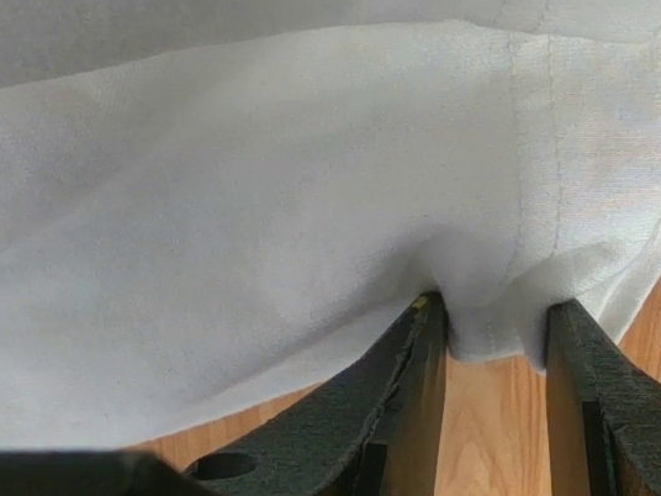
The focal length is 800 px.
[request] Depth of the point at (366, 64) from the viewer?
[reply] around 0.122 m
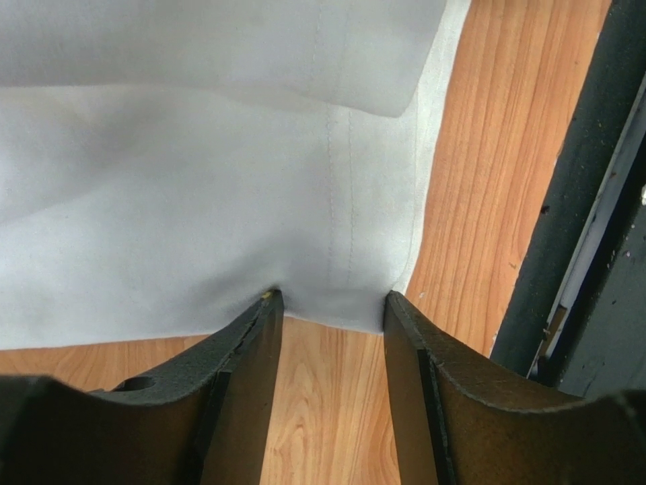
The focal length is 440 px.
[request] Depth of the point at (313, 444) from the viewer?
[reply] around 0.194 m
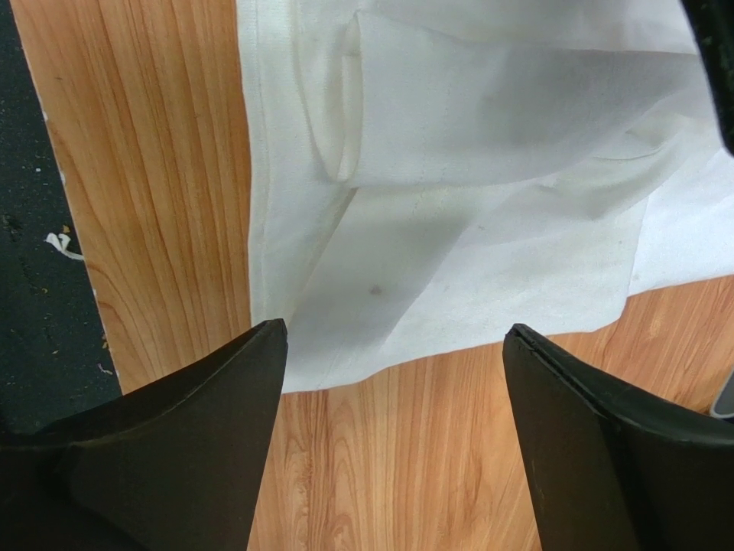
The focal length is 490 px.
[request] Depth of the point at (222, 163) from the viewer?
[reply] around 0.138 m
